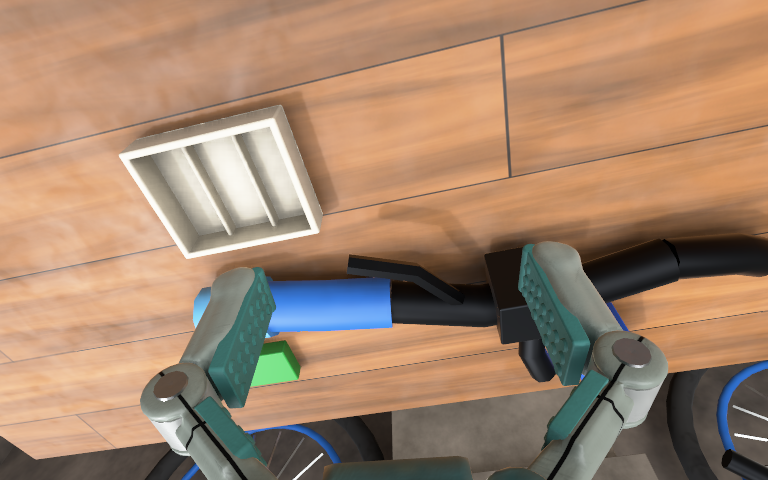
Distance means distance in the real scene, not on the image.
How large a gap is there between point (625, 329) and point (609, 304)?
0.03 metres

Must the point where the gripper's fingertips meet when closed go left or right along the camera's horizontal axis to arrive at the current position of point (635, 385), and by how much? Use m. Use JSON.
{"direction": "right", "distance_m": 0.044}

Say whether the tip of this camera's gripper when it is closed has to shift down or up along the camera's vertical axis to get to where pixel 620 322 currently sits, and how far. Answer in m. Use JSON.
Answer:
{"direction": "down", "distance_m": 0.070}

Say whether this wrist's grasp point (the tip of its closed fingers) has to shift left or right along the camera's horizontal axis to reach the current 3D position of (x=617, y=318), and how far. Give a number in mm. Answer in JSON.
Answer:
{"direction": "right", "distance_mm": 226}

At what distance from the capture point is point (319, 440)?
154.5 centimetres

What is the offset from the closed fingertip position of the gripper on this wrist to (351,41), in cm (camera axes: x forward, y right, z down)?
(16.7, -2.5, -14.4)

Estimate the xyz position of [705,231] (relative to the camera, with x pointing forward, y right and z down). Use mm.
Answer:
(382, 289, -8)

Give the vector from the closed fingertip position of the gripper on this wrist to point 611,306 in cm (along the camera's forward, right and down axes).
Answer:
(30.8, 22.7, 5.7)

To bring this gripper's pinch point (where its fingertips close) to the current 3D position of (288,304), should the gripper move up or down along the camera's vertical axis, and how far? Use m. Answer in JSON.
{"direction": "down", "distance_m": 0.046}

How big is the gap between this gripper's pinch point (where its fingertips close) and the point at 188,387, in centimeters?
5.8

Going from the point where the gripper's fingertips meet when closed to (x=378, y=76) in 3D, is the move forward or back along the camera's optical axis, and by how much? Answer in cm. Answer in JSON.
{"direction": "forward", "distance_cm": 18.0}

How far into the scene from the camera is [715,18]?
279mm

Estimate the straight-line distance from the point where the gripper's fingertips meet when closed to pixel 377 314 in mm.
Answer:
255

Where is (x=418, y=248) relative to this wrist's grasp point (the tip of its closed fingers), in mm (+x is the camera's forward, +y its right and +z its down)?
(272, 29, -2)

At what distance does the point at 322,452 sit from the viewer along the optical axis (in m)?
1.62

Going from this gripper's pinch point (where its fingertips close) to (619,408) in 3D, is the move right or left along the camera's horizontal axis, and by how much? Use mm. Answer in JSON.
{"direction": "right", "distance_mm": 40}

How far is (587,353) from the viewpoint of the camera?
8.8 centimetres

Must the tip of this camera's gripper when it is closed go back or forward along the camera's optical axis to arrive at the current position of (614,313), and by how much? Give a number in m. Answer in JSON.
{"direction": "forward", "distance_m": 0.301}
